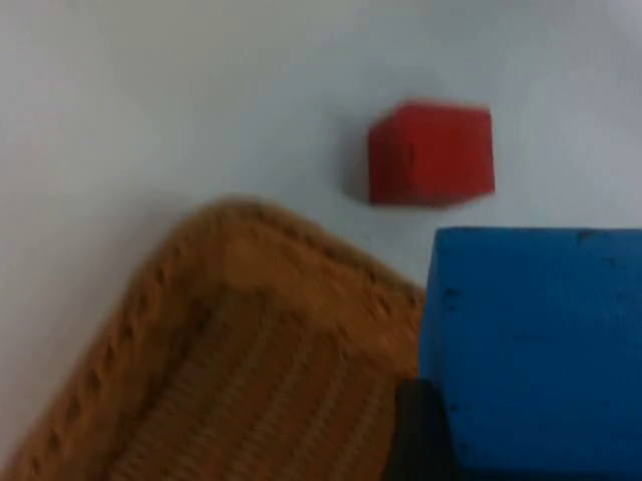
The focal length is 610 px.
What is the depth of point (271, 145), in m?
0.334
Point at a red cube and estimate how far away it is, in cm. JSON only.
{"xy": [431, 149], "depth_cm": 30.8}
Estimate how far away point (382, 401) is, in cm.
32.4
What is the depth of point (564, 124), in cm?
40.2
